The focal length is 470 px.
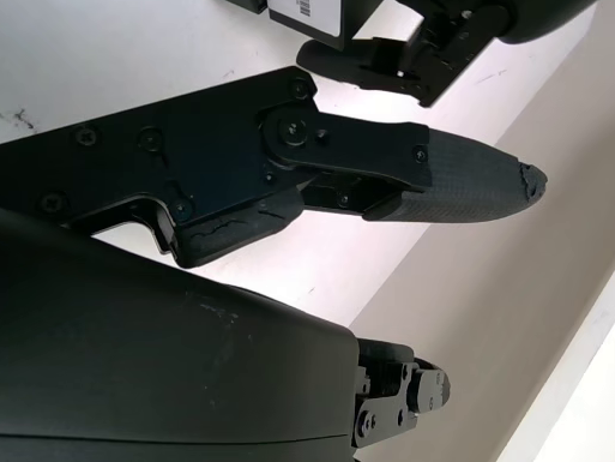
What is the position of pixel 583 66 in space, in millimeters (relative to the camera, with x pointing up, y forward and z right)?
(360, 989, 605)

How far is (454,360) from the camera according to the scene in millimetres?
837

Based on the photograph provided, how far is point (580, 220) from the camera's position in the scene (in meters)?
0.91

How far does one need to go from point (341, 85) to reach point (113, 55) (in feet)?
0.65

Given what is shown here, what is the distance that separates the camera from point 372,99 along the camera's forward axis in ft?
1.39

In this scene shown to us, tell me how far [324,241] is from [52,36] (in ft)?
1.27

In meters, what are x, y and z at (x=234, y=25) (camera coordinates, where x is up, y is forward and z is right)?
(0.114, 0.257, -0.040)

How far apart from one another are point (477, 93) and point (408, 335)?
0.43m

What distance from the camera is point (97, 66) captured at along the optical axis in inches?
8.37

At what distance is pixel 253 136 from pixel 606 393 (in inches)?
34.47

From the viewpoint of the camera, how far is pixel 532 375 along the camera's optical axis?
2.743 ft

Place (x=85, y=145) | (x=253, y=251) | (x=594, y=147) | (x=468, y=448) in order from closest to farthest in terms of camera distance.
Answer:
1. (x=85, y=145)
2. (x=253, y=251)
3. (x=468, y=448)
4. (x=594, y=147)

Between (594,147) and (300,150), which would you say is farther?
(594,147)

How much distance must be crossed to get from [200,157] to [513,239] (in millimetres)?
919

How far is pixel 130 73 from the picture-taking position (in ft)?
0.74

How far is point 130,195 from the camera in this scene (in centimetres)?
7.7

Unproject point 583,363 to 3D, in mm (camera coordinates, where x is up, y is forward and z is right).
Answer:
(-216, 758, 451)

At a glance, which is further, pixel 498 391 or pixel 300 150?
pixel 498 391

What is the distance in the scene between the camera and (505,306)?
2.837ft

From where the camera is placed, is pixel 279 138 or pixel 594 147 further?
pixel 594 147

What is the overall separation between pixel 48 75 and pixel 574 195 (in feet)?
3.20

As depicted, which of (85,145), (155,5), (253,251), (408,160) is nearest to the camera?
(85,145)

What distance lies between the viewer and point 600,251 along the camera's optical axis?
35.09 inches
